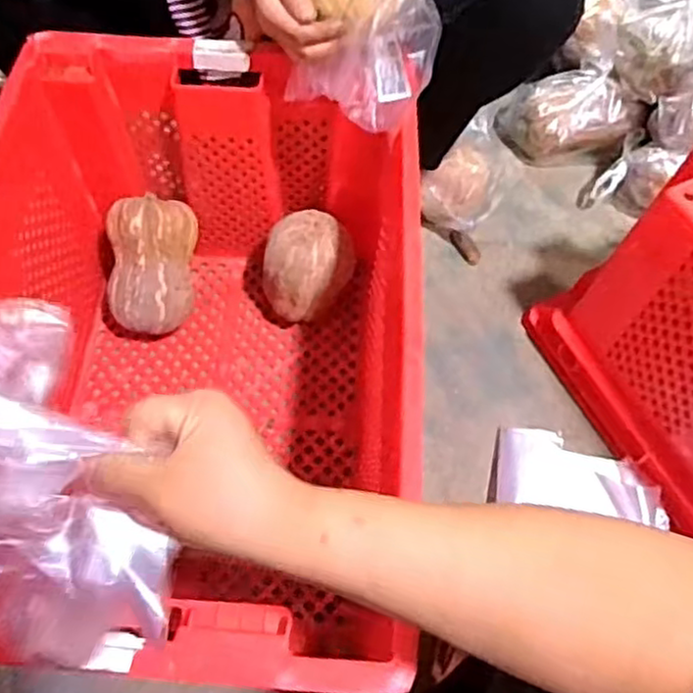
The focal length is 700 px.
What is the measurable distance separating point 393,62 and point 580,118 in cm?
47.4

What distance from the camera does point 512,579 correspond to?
31.0 centimetres

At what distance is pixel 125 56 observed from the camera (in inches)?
30.73

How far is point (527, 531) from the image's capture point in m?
0.315

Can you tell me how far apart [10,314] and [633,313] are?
25.12 inches

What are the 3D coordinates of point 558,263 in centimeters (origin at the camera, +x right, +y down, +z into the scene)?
(30.5, -12.1, 103.1)

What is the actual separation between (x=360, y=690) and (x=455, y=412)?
1.642 ft

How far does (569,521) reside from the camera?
0.312 m

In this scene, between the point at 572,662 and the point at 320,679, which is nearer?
the point at 572,662

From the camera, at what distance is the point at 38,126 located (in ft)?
2.470

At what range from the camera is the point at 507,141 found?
118.8 cm

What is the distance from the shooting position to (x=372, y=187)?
34.65 inches

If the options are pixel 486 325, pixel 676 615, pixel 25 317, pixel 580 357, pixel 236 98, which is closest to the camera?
pixel 676 615

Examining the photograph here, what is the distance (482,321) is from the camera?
0.987 meters

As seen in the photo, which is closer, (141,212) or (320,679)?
(320,679)

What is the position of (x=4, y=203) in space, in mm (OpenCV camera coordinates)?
(-353, -148, 706)

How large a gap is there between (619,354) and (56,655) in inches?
27.01

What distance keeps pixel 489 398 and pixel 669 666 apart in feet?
2.150

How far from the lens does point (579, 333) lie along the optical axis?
87.5 cm

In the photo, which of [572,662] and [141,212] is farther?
[141,212]

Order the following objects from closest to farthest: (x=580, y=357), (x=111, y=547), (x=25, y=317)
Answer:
(x=111, y=547) → (x=25, y=317) → (x=580, y=357)

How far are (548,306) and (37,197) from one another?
64.6 cm

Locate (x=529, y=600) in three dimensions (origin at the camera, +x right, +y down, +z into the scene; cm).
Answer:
(7.8, 10.9, 30.6)
